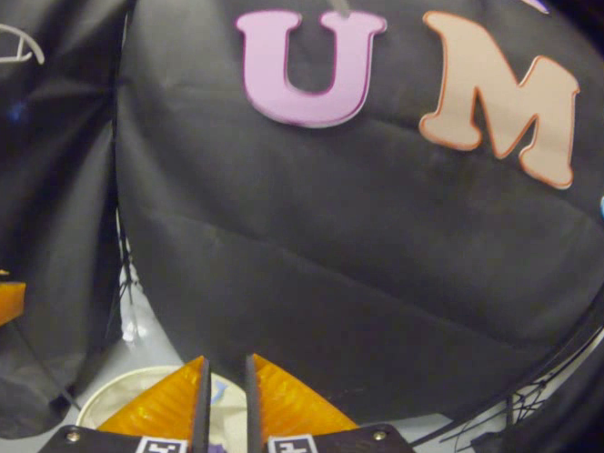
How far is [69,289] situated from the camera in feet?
1.796

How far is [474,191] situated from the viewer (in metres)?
0.456

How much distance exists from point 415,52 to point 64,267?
2.998 ft

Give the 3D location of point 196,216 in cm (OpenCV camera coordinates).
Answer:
(-22.7, -2.8, 60.0)

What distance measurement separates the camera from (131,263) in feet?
2.480

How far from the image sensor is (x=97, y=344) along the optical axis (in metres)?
0.663

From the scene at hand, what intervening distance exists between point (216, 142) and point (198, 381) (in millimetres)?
522

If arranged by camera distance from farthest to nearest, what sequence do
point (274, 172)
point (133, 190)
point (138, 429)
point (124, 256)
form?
point (124, 256) → point (133, 190) → point (274, 172) → point (138, 429)

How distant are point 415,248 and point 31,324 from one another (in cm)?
87.5

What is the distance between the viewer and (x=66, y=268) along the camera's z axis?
53.2 centimetres

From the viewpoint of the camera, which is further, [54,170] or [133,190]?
[133,190]

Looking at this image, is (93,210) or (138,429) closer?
(138,429)

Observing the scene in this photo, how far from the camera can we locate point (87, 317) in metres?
0.615

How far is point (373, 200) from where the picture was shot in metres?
0.504

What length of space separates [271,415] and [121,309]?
938 millimetres

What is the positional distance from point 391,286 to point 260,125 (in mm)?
422

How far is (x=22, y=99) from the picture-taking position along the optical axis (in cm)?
31.7

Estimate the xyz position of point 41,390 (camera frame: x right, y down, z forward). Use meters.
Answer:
(-0.692, 0.533, 0.433)

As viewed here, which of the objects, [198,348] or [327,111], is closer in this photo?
[327,111]

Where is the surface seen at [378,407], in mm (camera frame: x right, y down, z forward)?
(257, 557, 656)

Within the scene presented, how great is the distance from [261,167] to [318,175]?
0.110 metres

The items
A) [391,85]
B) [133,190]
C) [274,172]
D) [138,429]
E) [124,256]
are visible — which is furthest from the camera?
[124,256]

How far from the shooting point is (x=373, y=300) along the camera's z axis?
0.559 metres
